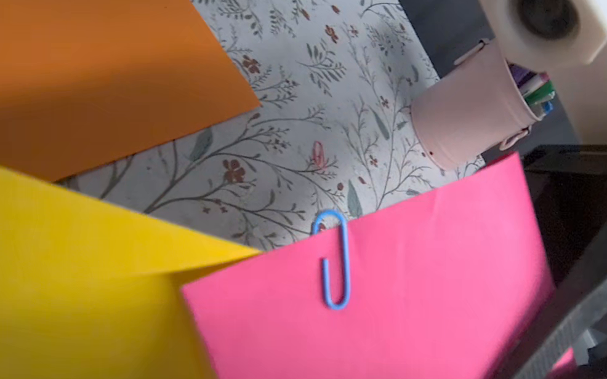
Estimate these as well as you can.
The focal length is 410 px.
Has the spot at pixel (518, 347) got more than 5 cm of space between it and the camera? Answer yes or no.
yes

Determine the distance from the blue paperclip near (335, 259) to the spot at pixel (244, 145). (Unit: cm) Tell me briefly.
The distance is about 20 cm.

Find the distance between the blue paperclip near (335, 259) and the camera. (Unit: cm) Tell me briefly.
Approximately 10 cm.

Report the depth value at the spot at pixel (181, 0). (Unit: cm) Tell me briefly.
It's about 31 cm away.

how far is it the spot at pixel (518, 347) to the spot at pixel (68, 181)
(Unit: cm) Tell me briefly.
My estimate is 20 cm.

In this picture, how far from the camera is the spot at pixel (244, 145), in cm? Tell me briefly.
Roughly 29 cm.

Distance of the spot at pixel (57, 9) from the lens, in cm? Tell me briefly.
The depth is 25 cm.

